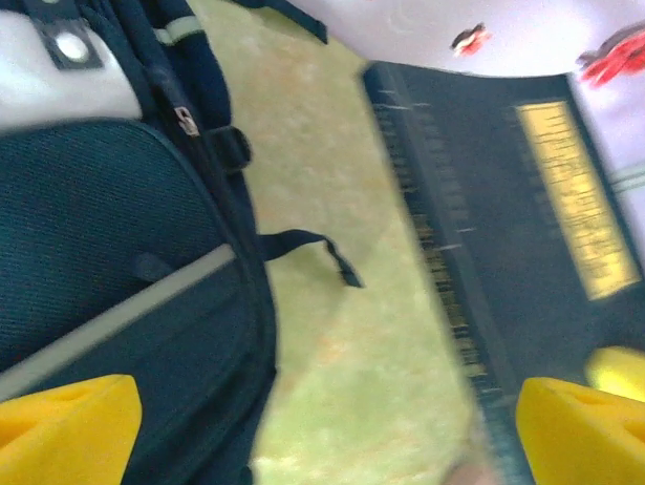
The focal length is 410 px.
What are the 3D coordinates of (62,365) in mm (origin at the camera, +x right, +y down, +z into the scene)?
(-115, 55, 181)

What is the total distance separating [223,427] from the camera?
0.764 ft

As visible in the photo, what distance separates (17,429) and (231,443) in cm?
18.9

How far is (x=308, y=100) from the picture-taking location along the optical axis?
0.431m

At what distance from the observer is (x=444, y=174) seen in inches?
5.76

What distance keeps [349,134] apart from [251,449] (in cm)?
33.0

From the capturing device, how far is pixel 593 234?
0.586ft

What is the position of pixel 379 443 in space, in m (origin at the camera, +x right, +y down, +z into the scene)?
(0.052, 0.184, 0.375)

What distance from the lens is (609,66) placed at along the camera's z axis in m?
0.517

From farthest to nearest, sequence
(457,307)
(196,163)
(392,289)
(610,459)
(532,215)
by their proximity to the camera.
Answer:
1. (392,289)
2. (196,163)
3. (532,215)
4. (457,307)
5. (610,459)

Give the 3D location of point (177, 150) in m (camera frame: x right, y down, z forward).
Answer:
(-0.086, -0.055, 0.244)

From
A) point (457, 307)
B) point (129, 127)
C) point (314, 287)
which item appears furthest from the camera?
point (314, 287)

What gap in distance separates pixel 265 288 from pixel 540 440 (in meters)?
0.192

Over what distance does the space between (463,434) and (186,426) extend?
34.6 cm

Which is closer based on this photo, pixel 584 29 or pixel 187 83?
pixel 187 83

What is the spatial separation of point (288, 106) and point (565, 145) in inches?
11.09

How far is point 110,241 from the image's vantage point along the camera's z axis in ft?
0.678

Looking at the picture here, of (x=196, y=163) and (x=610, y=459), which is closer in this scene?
(x=610, y=459)

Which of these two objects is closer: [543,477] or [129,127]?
[543,477]

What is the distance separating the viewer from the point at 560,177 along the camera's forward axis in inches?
7.02

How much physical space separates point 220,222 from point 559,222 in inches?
7.11

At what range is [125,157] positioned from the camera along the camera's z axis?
0.223 metres

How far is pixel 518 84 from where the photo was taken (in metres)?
0.182
